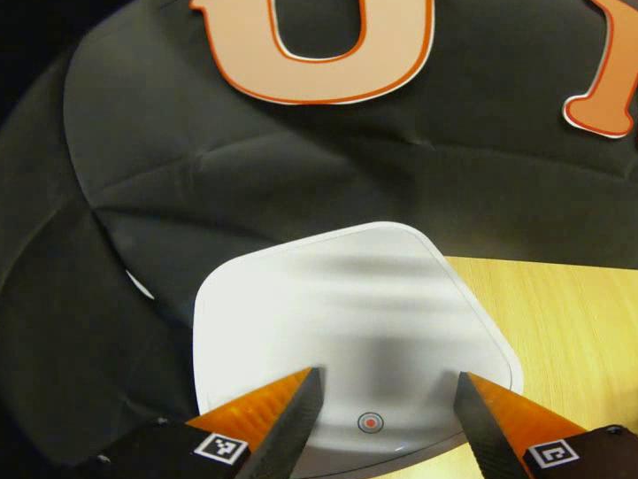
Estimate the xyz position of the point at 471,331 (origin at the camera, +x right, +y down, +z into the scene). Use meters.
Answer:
(0.107, 0.075, 0.171)

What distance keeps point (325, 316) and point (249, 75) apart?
35.7 centimetres

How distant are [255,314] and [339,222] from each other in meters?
0.341

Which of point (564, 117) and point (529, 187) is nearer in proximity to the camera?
point (564, 117)

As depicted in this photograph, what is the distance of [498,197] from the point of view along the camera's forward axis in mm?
377

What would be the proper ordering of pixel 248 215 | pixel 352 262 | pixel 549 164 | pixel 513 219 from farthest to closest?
1. pixel 248 215
2. pixel 513 219
3. pixel 549 164
4. pixel 352 262

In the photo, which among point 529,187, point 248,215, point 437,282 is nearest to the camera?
point 437,282

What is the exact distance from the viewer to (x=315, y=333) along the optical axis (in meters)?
0.194

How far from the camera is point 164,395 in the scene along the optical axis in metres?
0.501

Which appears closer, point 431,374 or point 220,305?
point 431,374

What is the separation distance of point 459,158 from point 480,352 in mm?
299

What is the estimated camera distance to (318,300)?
0.218 metres

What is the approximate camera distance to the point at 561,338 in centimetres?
37.3

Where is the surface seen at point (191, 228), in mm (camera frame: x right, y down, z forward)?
(-270, -31, 556)

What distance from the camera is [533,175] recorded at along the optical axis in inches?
12.68

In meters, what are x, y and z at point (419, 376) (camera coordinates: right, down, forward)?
(0.060, 0.099, 0.151)

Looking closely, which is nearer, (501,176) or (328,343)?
(328,343)

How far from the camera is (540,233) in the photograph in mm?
418

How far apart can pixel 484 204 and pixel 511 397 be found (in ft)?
1.291

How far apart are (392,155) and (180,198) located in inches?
15.23

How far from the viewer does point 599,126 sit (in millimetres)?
207

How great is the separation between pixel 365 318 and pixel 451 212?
324 millimetres

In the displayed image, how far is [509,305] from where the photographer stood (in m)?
0.471
